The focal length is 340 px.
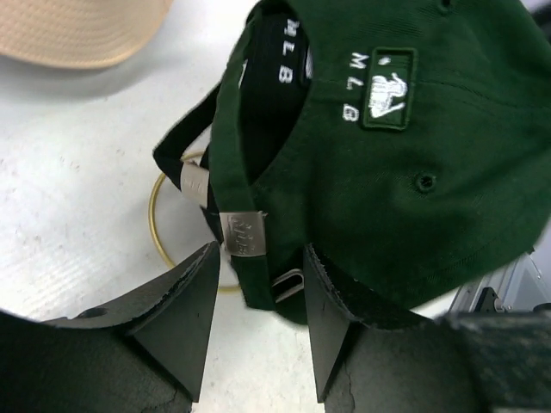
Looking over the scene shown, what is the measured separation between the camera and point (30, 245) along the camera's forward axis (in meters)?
0.244

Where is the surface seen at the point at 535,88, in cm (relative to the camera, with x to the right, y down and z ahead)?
(10.6, -4.9, 13.5)

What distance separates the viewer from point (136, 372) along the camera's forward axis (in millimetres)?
62

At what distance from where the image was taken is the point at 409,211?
133 mm

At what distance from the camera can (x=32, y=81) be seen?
0.902 feet

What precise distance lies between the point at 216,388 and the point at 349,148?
0.810 feet

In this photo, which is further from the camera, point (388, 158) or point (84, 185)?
point (84, 185)

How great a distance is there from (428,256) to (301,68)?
91mm

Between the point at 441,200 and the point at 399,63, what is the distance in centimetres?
5.5

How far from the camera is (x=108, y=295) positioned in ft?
0.862

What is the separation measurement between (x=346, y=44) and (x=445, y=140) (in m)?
0.054

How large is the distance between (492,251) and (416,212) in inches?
1.30

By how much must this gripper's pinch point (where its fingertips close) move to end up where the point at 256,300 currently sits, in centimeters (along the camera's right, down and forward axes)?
(-0.3, 2.4, 0.4)

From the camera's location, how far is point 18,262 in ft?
0.779

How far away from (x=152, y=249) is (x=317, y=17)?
0.745 feet

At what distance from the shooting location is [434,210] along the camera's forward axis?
0.432 feet

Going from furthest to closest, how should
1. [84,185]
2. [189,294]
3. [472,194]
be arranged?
[84,185]
[472,194]
[189,294]

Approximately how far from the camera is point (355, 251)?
0.464 feet

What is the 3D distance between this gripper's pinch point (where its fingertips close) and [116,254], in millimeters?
176

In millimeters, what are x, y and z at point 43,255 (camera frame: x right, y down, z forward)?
(-170, 33, 247)

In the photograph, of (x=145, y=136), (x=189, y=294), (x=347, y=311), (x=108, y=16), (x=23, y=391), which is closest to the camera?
(x=23, y=391)

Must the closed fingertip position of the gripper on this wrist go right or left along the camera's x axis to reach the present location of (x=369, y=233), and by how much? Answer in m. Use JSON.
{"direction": "right", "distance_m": 0.044}

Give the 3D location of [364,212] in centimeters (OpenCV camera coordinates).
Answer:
(3.7, 0.1, 13.6)

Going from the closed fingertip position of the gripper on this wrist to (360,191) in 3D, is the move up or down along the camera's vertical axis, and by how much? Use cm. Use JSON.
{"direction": "up", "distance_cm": 2.5}

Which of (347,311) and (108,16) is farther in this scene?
(108,16)

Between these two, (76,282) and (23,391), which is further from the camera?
(76,282)

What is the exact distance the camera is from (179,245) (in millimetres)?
304
